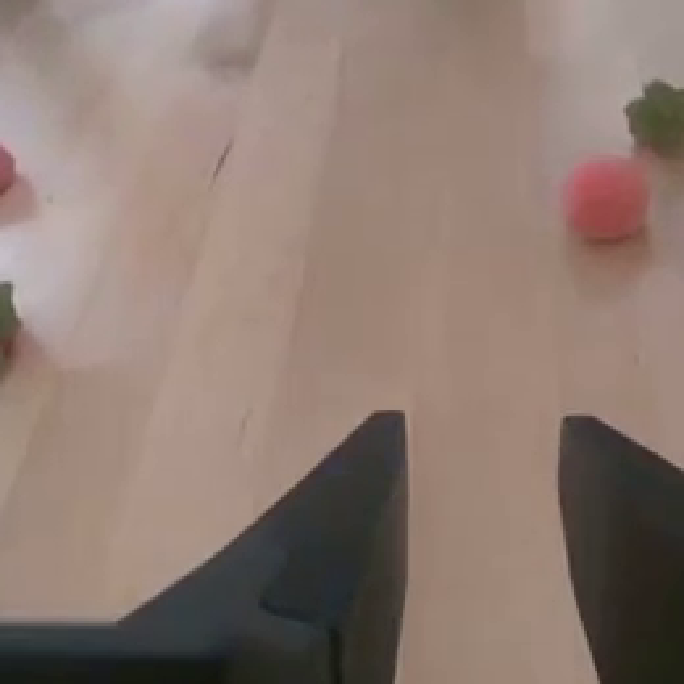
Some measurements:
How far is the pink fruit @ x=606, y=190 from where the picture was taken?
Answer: about 29.6 cm
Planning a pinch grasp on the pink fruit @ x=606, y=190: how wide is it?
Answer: about 2.9 cm
